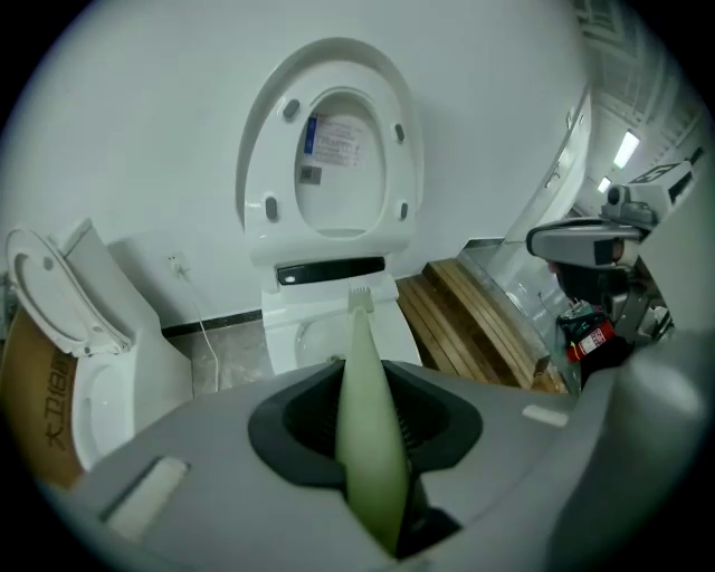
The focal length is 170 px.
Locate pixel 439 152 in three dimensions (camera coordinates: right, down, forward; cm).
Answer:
(27.8, -45.8, 46.9)

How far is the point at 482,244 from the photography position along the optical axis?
1217 mm

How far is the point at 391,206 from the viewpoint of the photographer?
14.17 inches

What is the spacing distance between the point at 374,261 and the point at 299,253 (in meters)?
0.200

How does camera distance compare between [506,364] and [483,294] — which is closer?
[506,364]

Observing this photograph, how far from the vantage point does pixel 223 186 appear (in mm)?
309

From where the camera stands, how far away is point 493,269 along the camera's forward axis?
112.6 centimetres

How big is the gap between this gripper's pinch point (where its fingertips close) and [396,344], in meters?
0.436

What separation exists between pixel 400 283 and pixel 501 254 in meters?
1.184

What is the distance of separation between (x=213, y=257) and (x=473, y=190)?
1.124 metres

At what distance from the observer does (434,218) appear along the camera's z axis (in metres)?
0.746

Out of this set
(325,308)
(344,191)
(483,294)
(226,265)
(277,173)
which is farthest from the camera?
(483,294)

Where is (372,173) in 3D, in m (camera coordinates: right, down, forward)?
(0.029, -0.253, 0.348)

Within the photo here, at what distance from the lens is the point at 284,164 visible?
214 mm

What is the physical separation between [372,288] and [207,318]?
0.745 metres

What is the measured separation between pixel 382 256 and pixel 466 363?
2.652 ft

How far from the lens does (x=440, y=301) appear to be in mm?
1043

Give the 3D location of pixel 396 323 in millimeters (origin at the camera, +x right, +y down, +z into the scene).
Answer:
(114, 127, 520)

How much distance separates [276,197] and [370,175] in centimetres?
22.5

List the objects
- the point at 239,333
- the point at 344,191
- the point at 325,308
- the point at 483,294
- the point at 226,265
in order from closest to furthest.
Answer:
the point at 344,191 → the point at 325,308 → the point at 226,265 → the point at 239,333 → the point at 483,294

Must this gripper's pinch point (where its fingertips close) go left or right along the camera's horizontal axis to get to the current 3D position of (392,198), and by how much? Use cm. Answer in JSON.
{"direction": "right", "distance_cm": 6.7}

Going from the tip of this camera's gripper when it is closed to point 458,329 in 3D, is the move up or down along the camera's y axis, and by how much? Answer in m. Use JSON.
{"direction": "down", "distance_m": 0.226}

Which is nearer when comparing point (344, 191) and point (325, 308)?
point (344, 191)

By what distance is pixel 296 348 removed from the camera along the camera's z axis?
0.370 meters

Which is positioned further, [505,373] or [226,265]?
[505,373]

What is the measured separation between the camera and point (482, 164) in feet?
1.873

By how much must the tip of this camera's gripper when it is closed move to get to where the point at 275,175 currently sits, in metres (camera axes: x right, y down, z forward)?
(-0.137, -0.217, 0.106)
